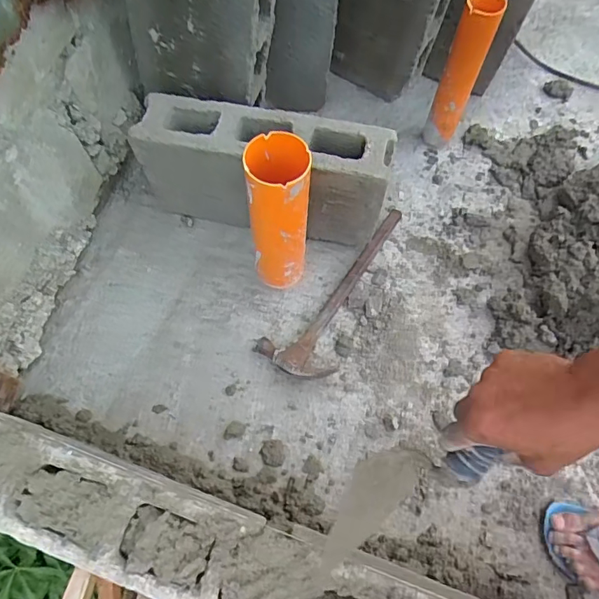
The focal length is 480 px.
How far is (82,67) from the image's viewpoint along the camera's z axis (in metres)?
0.742

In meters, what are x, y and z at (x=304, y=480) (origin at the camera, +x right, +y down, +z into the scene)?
(0.008, 0.266, 0.704)

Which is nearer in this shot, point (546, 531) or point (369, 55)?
point (546, 531)

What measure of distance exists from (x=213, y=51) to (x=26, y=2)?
0.821 ft

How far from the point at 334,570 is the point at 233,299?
46.1 cm

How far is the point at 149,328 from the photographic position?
79.4 cm

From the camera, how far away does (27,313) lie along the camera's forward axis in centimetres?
74.0

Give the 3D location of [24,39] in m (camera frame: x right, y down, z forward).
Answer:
(-0.350, -0.331, 0.610)

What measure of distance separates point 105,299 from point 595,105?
1.053m

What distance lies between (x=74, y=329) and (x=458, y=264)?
0.672m

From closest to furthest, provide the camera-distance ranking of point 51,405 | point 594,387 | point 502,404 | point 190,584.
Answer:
point 594,387
point 502,404
point 190,584
point 51,405

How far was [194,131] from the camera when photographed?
0.738 meters

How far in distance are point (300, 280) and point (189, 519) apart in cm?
44.6

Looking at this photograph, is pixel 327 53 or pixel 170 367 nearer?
pixel 170 367

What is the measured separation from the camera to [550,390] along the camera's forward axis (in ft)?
1.080

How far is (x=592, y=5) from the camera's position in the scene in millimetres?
1075

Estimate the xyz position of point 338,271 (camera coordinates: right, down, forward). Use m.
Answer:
(0.069, -0.049, 0.843)

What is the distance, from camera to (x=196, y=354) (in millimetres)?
780

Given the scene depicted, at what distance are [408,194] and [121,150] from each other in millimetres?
534

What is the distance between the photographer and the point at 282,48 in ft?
2.832

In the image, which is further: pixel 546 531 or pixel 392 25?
pixel 392 25

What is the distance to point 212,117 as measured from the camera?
0.734m

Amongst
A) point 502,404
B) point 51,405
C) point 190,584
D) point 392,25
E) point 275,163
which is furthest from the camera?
point 392,25
